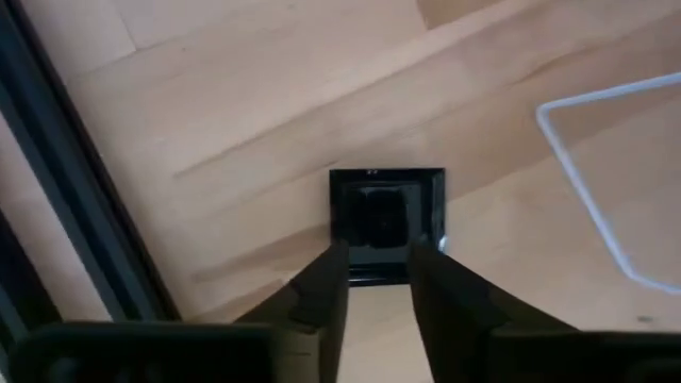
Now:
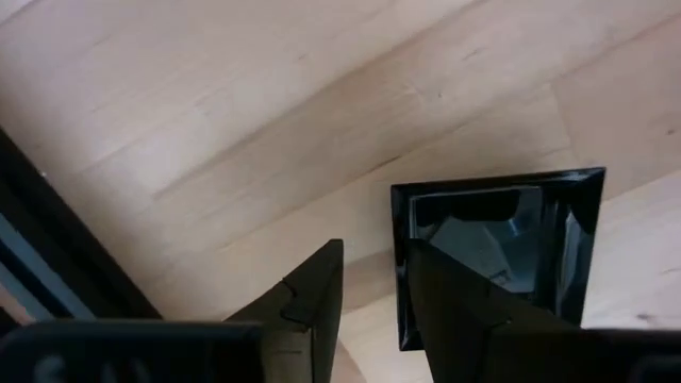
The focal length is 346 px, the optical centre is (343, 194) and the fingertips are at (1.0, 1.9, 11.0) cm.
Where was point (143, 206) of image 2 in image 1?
[165, 183]
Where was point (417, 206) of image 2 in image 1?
[344, 188]
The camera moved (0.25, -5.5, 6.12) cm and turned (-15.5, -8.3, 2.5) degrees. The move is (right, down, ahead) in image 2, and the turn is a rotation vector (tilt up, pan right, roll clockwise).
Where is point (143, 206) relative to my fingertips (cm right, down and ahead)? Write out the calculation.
In image 1: (165, 183)
Lens distortion: small
Corrected for the turn = (165, 183) rotated by (15.5, 8.3, -2.5) degrees = (216, 96)
Disparity in y = 96 - 206 = -110 px
Pixels from centre = 96 - 194 = -98 px
Depth = (focal length × move down - pixels from centre × move ahead) / disparity = (346 × (-5.5) - (-98) × 6.12) / (-110) = (-1903 - (-599.76)) / (-110) = -1303.24 / (-110) = 11.8 cm
Right of the camera = (x - centre x) × depth / focal length = (143 - 343) × 11.8 / 346 = -6.8 cm
Down from the camera = (y - centre y) × depth / focal length = (206 - 194) × 11.8 / 346 = 0.4 cm
From the fingertips = (right, down, depth) - fingertips = (-6.8, 0.4, 11.8) - (1.0, 1.9, 11.0) = (-7.8, -1.5, 0.8) cm
If I closed now, would that point be between the fingertips? no
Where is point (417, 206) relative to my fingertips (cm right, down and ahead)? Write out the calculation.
In image 1: (344, 188)
Lens distortion: small
Corrected for the turn = (344, 188) rotated by (15.5, 8.3, -2.5) degrees = (394, 90)
Disparity in y = 90 - 206 = -116 px
Pixels from centre = 90 - 194 = -104 px
Depth = (focal length × move down - pixels from centre × move ahead) / disparity = (346 × (-5.5) - (-104) × 6.12) / (-116) = (-1903 - (-636.48)) / (-116) = -1266.52 / (-116) = 10.9 cm
Right of the camera = (x - centre x) × depth / focal length = (417 - 343) × 10.9 / 346 = 2.3 cm
Down from the camera = (y - centre y) × depth / focal length = (206 - 194) × 10.9 / 346 = 0.4 cm
From the fingertips = (right, down, depth) - fingertips = (2.3, 0.4, 10.9) - (1.0, 1.9, 11.0) = (1.3, -1.5, -0.1) cm
If I closed now, would that point be between the fingertips? maybe
